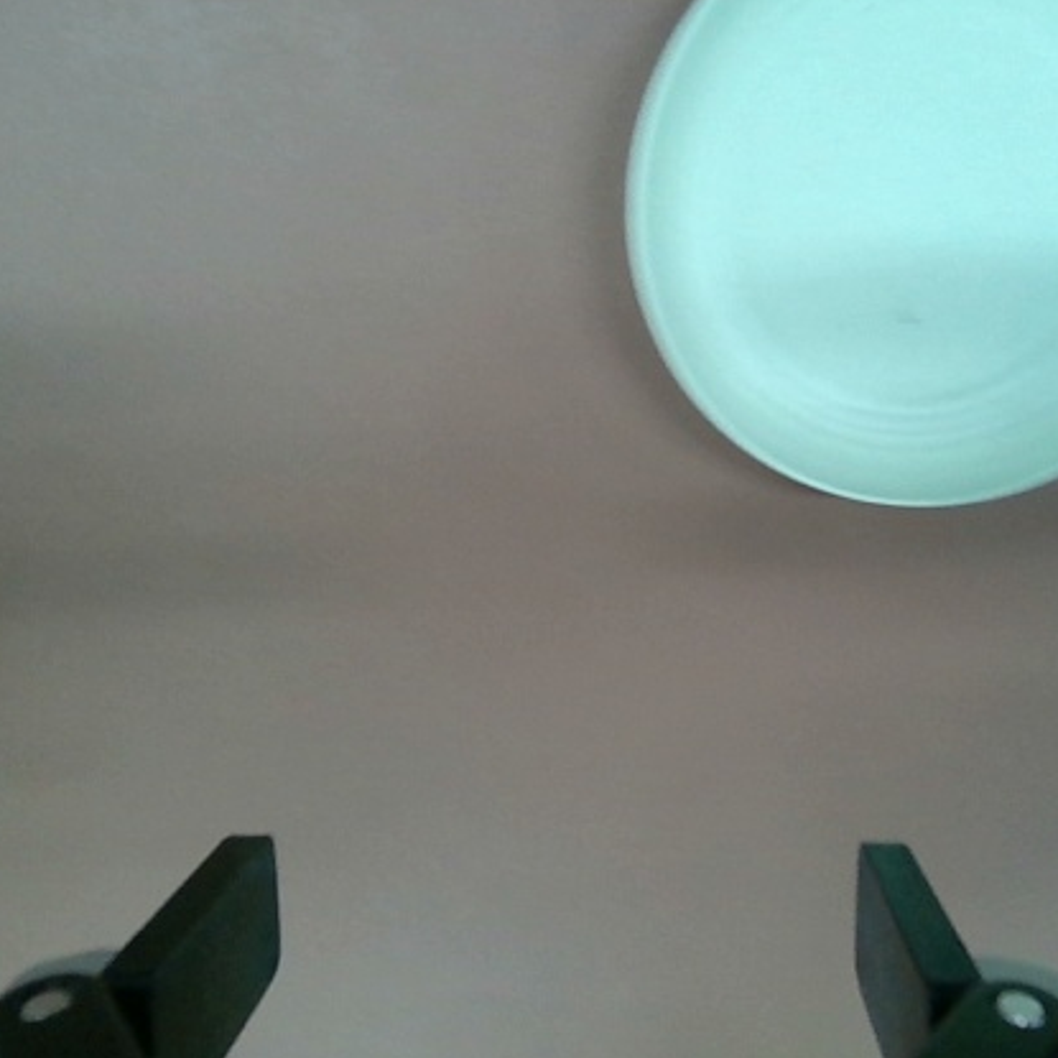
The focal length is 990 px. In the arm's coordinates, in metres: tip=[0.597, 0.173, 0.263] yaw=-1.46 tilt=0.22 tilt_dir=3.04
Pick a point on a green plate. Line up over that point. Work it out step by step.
Green plate: at (954, 156)
Going straight down, the gripper lands at: (638, 442)
Offset right in the picture ≈ 0.120 m
Offset up in the picture ≈ 0.113 m
Picture right, in the arm's axes = (cos(yaw), sin(yaw)) = (cos(-1.46), sin(-1.46)) = (0.111, -0.994)
Picture up, in the arm's axes = (-sin(yaw), cos(yaw)) = (0.994, 0.111)
Move = offset right · picture right + offset up · picture up = 0.120 · (0.111, -0.994) + 0.113 · (0.994, 0.111) = (0.126, -0.107) m
New position = tip + move = (0.597, 0.173) + (0.126, -0.107) = (0.723, 0.066) m
Length of the move = √(0.126² + (-0.107)²) = 0.165 m
Lined up before moving (within 0.02 m)? 0.165 ≥ 0.02, so no
